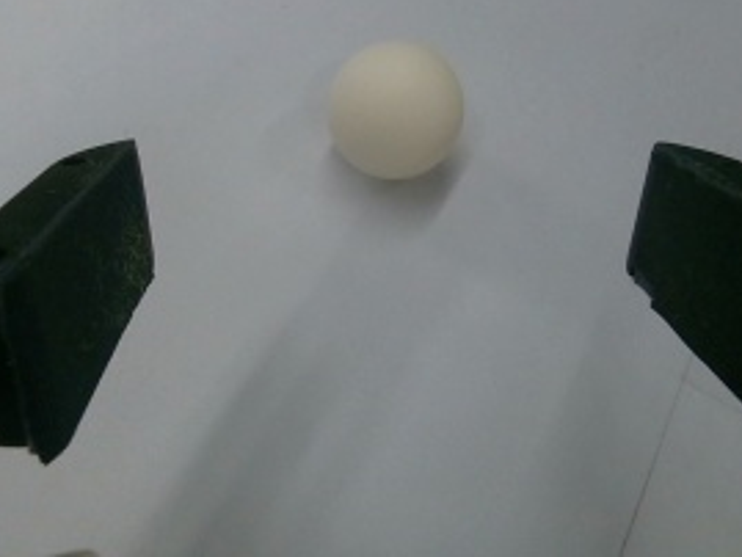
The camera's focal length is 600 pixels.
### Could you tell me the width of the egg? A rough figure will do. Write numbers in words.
four centimetres

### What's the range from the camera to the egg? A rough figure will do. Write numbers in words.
sixteen centimetres

